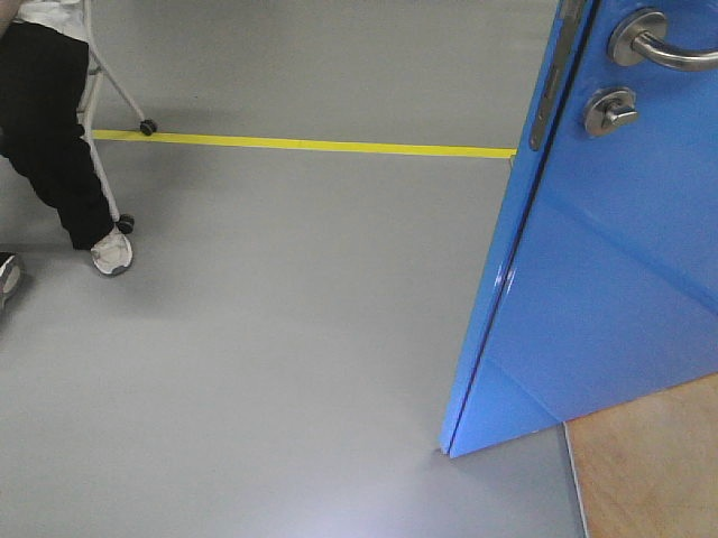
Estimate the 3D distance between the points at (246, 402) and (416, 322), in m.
0.508
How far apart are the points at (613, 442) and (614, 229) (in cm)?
75.1
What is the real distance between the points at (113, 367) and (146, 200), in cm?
69.3
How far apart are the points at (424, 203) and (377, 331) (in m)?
0.527
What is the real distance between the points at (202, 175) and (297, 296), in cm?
69.4
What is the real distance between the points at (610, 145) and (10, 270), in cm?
157.4
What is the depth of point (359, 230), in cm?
177.4
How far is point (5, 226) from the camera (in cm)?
178.1
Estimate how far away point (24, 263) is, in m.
1.601
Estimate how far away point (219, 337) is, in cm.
151.3
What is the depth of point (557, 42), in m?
0.533
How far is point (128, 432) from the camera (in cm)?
135.6
